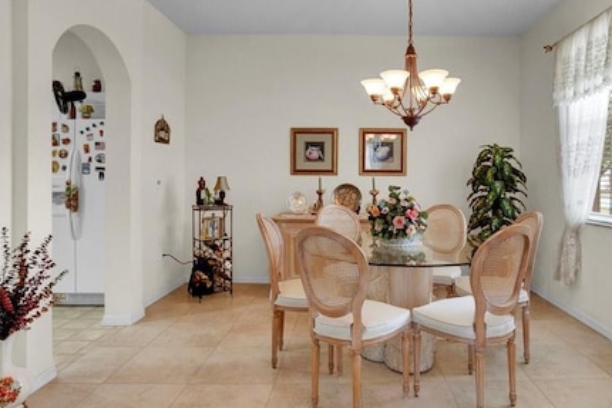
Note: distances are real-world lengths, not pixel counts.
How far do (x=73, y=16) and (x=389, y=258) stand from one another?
102 inches

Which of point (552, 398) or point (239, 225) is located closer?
point (552, 398)

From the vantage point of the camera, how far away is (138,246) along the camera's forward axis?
3.90 metres

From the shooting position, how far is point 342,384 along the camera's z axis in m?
2.67

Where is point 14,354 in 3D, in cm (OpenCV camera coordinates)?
(-164, 85, 275)

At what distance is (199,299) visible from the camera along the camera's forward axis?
14.9 ft

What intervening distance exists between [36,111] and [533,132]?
173 inches

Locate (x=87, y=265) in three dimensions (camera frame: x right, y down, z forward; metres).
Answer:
(-2.00, 0.56, 4.35)

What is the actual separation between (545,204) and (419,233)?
2223mm

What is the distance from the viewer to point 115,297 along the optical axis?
12.5 feet

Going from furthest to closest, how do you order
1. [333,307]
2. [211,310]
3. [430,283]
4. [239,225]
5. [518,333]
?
[239,225] > [211,310] > [518,333] > [430,283] > [333,307]

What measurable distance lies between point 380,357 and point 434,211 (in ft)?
4.25

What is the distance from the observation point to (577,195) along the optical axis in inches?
133

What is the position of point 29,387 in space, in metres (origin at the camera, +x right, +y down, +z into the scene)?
(-1.31, 0.88, 2.32)

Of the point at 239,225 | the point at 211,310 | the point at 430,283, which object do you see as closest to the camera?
the point at 430,283

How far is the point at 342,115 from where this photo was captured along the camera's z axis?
16.3ft

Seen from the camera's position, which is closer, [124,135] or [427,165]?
[124,135]

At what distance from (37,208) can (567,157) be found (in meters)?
3.96

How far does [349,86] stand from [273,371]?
10.6 ft

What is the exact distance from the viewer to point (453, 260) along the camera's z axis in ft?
8.28

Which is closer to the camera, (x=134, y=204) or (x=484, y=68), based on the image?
(x=134, y=204)

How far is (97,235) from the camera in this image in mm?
4319

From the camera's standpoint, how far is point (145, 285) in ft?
14.2
